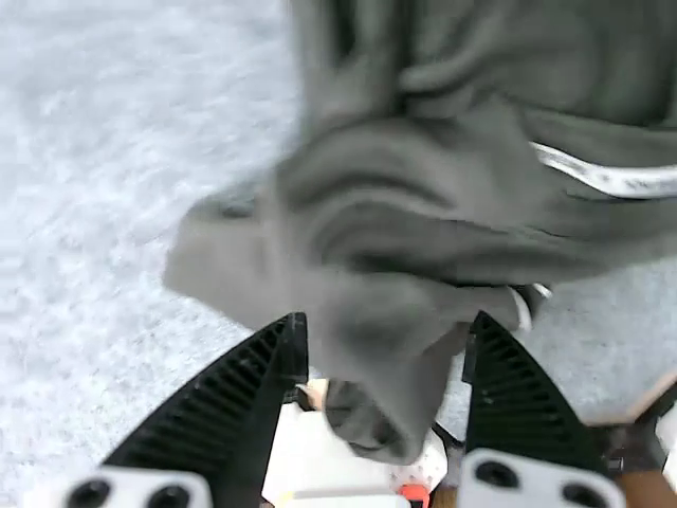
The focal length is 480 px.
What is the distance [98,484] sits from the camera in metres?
0.07

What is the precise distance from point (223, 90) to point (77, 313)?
0.437ft

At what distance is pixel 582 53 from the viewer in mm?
182

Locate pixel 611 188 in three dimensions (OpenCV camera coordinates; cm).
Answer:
(11.5, -2.4, 19.6)

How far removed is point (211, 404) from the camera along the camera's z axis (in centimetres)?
9.5

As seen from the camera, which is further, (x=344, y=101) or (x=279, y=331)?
(x=344, y=101)

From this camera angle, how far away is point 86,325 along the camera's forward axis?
239mm

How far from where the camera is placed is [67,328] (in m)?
0.24

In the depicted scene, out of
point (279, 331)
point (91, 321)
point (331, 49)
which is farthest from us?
point (91, 321)

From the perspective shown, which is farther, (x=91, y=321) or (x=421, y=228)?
(x=91, y=321)

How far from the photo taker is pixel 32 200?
0.21 metres

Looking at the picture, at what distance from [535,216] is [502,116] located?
0.144ft

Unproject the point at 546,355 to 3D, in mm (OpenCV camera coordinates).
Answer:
(114, 55, 252)

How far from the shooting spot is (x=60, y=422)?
27.1 cm

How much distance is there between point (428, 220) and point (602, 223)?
0.07m

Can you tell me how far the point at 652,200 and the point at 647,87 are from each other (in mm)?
46

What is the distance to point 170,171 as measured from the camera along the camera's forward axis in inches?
7.96

